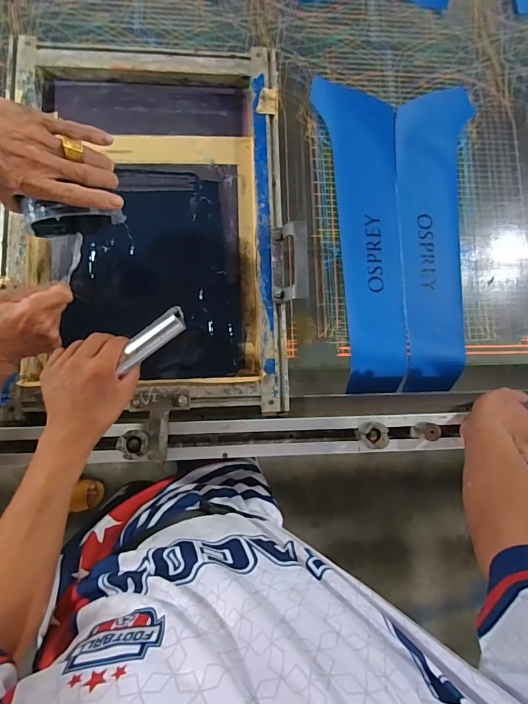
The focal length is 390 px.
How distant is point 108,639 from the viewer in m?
0.23

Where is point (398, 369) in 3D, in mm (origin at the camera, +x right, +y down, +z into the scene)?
(201, 26, 579)

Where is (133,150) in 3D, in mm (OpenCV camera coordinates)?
(-190, -294, 567)

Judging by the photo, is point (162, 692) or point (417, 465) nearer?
point (162, 692)

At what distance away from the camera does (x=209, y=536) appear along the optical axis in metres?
0.39

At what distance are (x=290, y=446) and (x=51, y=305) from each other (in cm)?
34.8

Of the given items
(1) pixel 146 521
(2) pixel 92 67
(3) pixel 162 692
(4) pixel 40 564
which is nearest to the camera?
(3) pixel 162 692

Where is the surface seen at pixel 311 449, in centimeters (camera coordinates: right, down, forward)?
(6.6, 13.7, 54.3)

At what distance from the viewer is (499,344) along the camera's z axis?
0.59 metres

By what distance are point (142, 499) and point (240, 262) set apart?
1.176ft

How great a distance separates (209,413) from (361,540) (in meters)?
0.96

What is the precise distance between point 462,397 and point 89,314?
0.55m

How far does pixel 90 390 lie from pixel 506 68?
81.9 centimetres

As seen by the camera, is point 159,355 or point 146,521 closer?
point 146,521

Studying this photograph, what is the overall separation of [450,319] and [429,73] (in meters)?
0.41

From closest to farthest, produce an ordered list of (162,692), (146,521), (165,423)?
(162,692) < (146,521) < (165,423)

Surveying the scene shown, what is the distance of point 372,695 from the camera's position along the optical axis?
0.19 meters

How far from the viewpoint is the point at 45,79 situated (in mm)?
562

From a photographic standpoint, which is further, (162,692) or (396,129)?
(396,129)

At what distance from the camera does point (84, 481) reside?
114.5cm

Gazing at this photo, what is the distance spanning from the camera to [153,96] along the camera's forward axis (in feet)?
1.92

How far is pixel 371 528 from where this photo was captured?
124.2 cm

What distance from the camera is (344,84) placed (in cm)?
62.3
